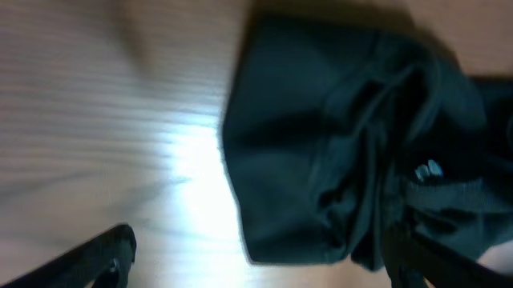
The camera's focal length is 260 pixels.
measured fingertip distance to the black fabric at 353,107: 4.7 inches
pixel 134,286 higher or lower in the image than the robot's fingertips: lower
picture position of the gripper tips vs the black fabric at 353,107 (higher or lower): lower
